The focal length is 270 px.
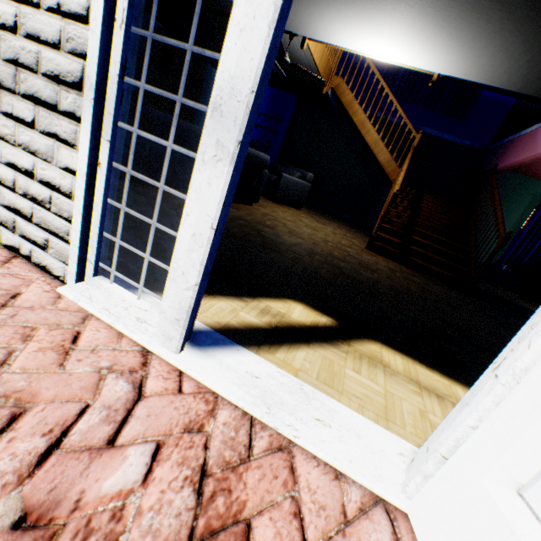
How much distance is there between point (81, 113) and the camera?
3.77ft

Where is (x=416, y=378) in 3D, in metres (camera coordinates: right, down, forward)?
(0.99, 0.73, 1.84)

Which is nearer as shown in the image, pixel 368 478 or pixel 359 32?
pixel 368 478

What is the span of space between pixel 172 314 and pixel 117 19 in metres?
1.17

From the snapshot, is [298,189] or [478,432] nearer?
[478,432]

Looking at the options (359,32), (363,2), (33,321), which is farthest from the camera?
(359,32)

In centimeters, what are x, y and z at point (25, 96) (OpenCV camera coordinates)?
(-112, -79, 123)

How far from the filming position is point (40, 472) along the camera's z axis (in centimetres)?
81

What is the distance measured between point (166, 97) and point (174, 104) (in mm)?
703

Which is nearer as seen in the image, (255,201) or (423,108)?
(255,201)

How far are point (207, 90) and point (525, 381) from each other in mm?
12470

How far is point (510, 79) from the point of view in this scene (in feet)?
13.2

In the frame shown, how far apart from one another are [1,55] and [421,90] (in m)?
10.5

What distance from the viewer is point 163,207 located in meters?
3.29

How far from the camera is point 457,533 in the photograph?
31.6 inches

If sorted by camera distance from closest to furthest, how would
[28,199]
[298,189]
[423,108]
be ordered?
1. [28,199]
2. [298,189]
3. [423,108]

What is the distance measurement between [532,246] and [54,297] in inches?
461

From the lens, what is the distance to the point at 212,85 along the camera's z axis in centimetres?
1055

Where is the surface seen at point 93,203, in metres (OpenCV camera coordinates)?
(-0.84, -0.32, 1.29)

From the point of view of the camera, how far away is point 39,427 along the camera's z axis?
0.91 meters

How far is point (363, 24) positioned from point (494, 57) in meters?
1.87

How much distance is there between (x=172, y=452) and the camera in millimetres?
993

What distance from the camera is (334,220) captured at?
8.41 metres
